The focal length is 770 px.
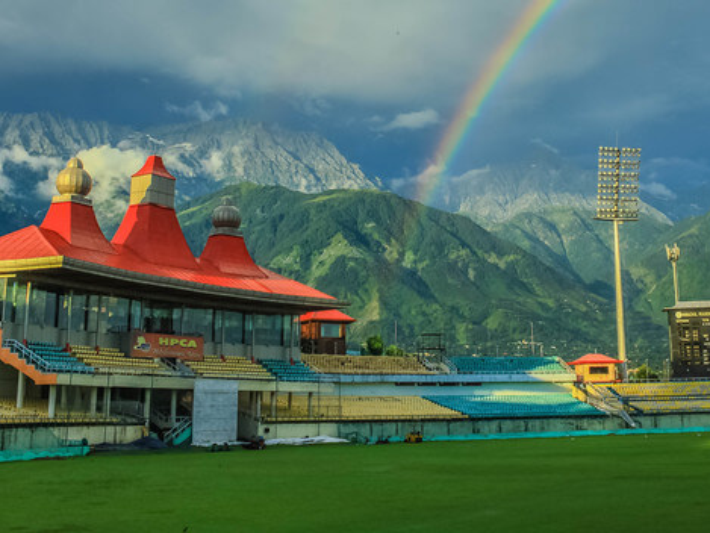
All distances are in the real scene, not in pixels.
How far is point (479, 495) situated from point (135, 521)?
9341 mm

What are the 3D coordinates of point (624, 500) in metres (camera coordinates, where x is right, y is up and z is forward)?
(6.62, -5.76, 19.45)

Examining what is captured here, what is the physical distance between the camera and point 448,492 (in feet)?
73.6

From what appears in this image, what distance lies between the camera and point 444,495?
21688mm

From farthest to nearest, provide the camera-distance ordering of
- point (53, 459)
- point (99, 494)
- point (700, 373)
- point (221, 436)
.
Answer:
point (700, 373) > point (221, 436) > point (53, 459) > point (99, 494)

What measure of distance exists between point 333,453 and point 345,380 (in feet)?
84.9

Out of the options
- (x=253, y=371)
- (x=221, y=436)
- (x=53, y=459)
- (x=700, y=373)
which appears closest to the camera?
(x=53, y=459)

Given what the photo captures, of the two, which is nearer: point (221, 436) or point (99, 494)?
point (99, 494)

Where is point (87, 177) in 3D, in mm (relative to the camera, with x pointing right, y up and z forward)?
(-19242, 6362, 54252)

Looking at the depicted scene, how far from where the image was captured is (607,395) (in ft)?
231

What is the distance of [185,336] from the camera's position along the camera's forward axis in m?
54.4

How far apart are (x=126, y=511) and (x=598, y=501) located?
11.6 m

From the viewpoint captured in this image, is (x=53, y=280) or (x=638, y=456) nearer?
(x=638, y=456)

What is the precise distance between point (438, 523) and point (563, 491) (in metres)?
6.65

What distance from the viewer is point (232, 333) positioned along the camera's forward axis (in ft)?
199

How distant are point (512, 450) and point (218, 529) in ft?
95.3

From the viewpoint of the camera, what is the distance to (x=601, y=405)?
69.0 metres

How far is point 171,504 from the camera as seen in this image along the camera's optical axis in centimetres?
2001

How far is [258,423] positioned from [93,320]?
1317 centimetres

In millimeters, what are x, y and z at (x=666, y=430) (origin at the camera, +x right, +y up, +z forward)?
(24278, -12831, 61873)

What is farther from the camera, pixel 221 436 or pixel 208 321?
pixel 208 321

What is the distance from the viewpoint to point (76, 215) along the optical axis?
52429mm

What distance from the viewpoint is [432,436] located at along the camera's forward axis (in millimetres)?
55812
